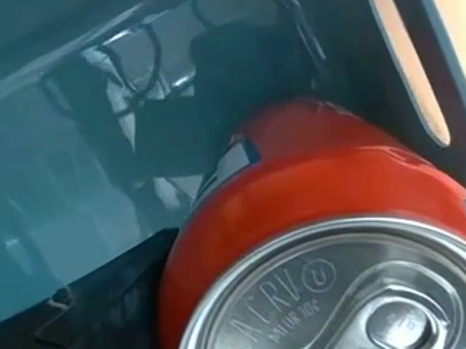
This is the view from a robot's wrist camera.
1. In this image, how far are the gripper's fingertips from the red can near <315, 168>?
approximately 0.041 m
